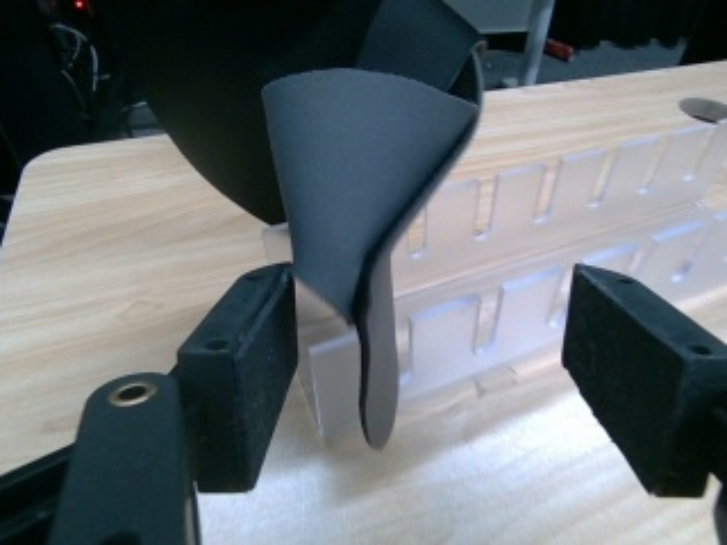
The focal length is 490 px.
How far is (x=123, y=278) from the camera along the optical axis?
28.0 cm

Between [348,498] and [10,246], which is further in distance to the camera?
[10,246]

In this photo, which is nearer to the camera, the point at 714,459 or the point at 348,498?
the point at 714,459

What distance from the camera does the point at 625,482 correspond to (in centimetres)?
19.8

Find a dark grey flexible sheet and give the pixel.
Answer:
(357,180)

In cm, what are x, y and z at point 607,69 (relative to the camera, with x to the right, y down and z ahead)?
(102.3, -85.1, 201.1)

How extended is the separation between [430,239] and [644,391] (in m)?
0.176

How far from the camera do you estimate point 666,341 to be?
0.071 meters

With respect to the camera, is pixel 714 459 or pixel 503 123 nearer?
pixel 714 459

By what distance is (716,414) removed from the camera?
67mm

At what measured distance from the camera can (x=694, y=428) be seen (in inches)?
2.73

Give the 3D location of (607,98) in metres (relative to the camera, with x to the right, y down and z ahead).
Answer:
(0.222, -0.158, 0.436)

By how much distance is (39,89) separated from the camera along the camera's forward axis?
3.657 feet

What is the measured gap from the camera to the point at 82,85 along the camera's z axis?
1368mm

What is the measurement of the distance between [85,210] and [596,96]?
42.4 cm

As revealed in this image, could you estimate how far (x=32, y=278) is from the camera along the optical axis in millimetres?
279

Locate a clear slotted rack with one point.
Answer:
(537, 262)

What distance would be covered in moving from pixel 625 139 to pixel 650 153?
14.4cm

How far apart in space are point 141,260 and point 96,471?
0.255m
